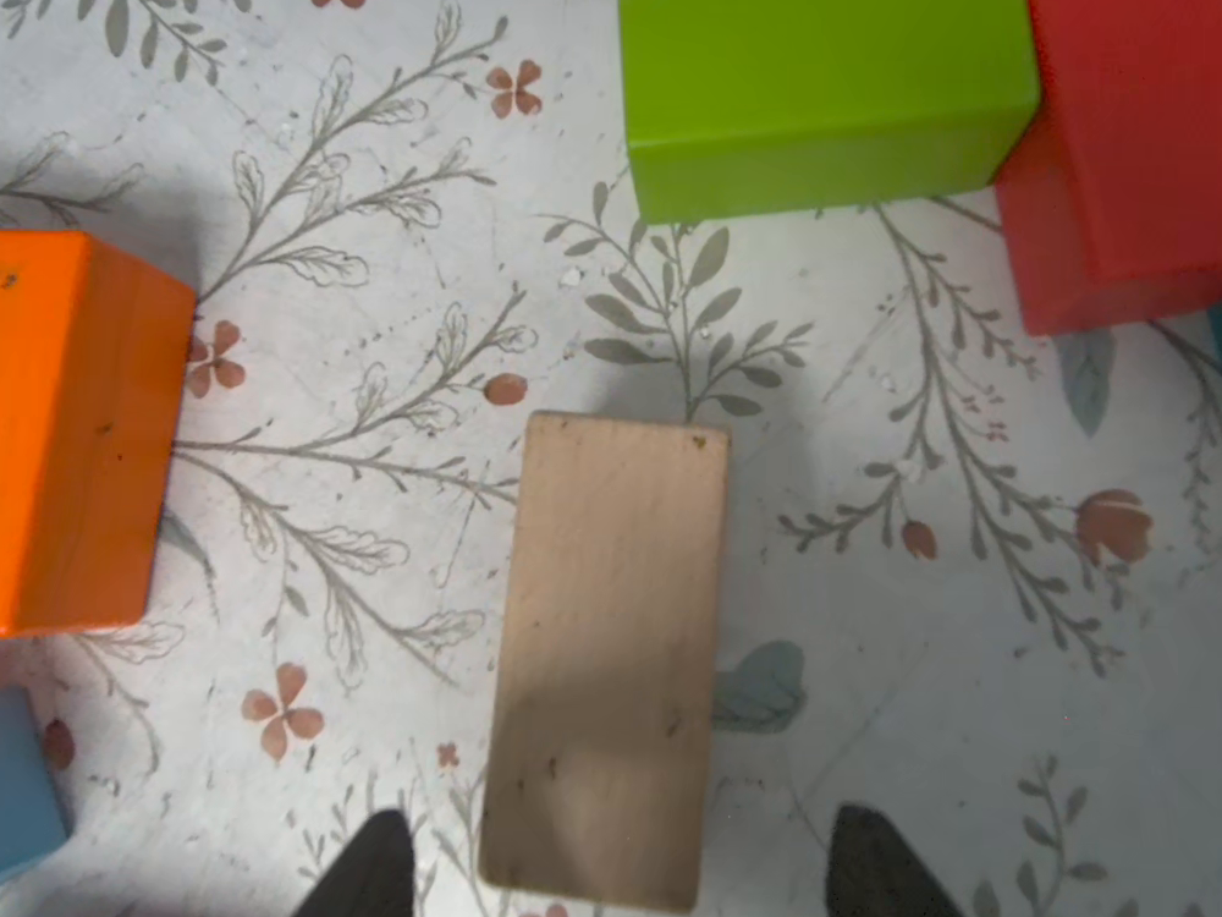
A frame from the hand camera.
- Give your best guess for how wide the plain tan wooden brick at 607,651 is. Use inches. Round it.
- Maybe 1 inch.
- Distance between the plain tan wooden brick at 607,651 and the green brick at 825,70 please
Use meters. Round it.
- Around 0.08 meters, point to point.
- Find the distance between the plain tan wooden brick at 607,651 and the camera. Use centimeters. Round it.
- 11 centimeters, roughly.
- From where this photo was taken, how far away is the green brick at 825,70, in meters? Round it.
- Approximately 0.12 meters.
